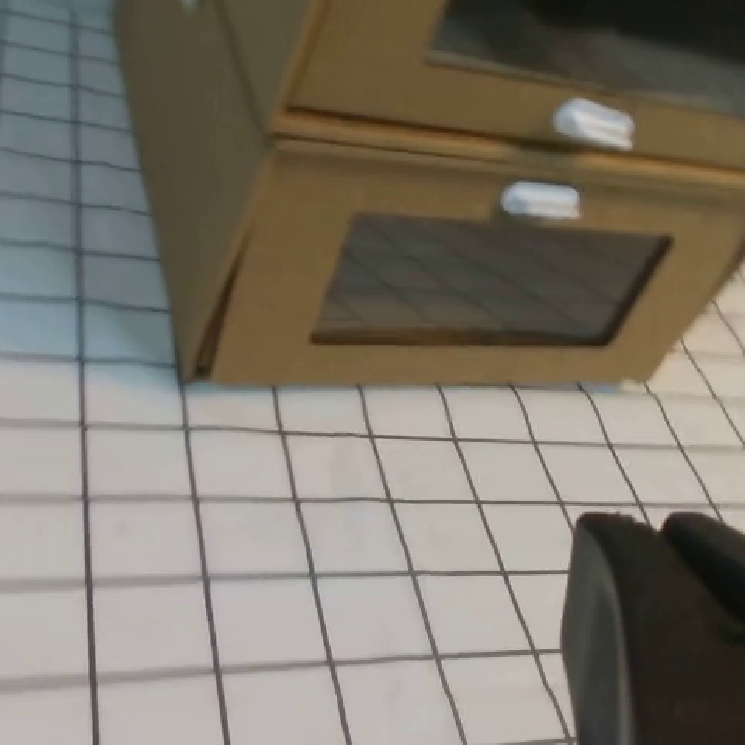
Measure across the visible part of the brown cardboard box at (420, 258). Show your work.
Physical size ≈ 31.4 cm
Endpoints: (145, 172), (675, 339)
Size in the image = √((675 − 145)² + (339 − 172)²) = 556 px
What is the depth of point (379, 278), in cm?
44.7
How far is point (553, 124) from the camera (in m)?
0.39
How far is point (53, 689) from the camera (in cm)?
35.2
